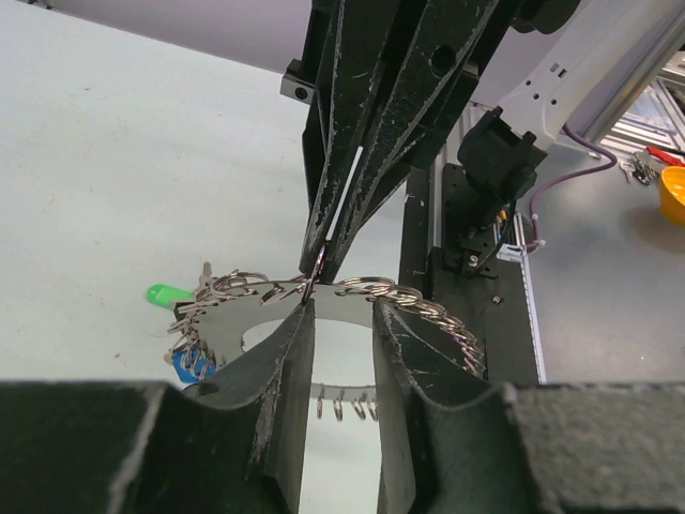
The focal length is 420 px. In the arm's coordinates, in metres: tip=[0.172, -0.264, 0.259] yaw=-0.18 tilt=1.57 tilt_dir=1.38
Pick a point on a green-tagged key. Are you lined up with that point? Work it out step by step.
Green-tagged key: at (161, 295)
Where the gripper would land if lowered vertically: (286, 472)
Gap right in the picture ~ -0.135 m
Gap up in the picture ~ 0.152 m
Picture right, in the arm's axes = (cos(yaw), sin(yaw)) = (cos(-0.18), sin(-0.18)) = (0.984, -0.179)
Picture up, in the arm's axes = (-sin(yaw), cos(yaw)) = (0.179, 0.984)
Move = gap right * picture right + gap up * picture up = -0.135 * (0.984, -0.179) + 0.152 * (0.179, 0.984) = (-0.106, 0.174) m
Target = tip + move = (0.172, -0.264) + (-0.106, 0.174) = (0.066, -0.090) m
Distance to move = sqrt((-0.106)**2 + 0.174**2) = 0.204 m
Lined up (within 0.02 m)? 0.204 >= 0.02, so no
